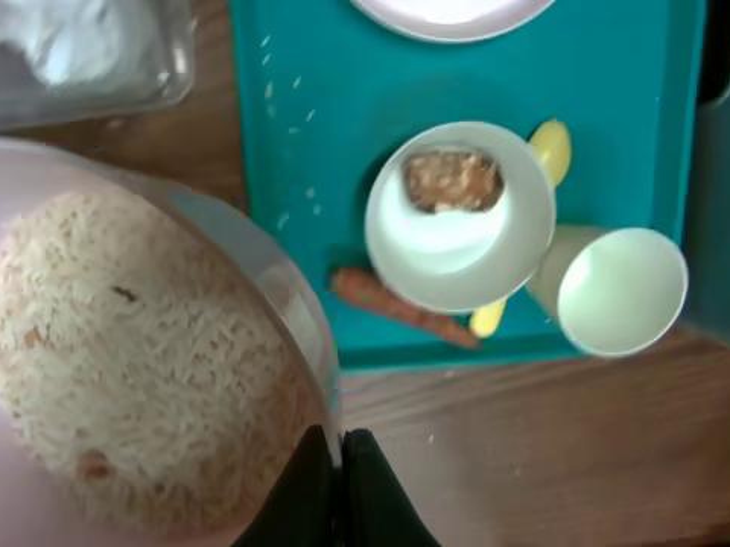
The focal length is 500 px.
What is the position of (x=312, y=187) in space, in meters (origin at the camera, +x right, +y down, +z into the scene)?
(-0.037, -0.060, 0.343)

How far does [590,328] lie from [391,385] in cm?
15.5

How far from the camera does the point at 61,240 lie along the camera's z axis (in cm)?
11.5

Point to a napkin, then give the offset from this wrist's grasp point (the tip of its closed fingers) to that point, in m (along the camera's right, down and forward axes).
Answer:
(79, 37), offset (-0.158, -0.170, 0.178)

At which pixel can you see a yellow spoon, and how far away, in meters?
[549,148], 0.338 meters

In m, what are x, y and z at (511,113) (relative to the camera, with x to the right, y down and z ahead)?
(0.100, -0.110, 0.343)

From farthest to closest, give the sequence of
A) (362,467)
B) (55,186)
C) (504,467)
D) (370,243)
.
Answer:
1. (504,467)
2. (370,243)
3. (55,186)
4. (362,467)

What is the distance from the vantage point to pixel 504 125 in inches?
13.55

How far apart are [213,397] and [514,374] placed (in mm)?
317

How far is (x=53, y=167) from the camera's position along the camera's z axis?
10.2 centimetres

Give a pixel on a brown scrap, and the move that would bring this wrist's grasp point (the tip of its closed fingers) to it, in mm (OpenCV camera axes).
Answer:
(450, 180), offset (62, -95, 231)

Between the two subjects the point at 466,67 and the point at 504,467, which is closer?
the point at 466,67

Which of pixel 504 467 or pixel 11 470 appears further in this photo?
pixel 504 467

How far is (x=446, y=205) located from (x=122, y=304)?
24.2 cm

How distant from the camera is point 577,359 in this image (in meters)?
0.400

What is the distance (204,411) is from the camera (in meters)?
0.128

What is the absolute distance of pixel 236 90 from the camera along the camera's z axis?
1.068 ft

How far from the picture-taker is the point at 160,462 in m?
0.132

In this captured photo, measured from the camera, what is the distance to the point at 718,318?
351mm

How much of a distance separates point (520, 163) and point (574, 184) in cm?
6.8
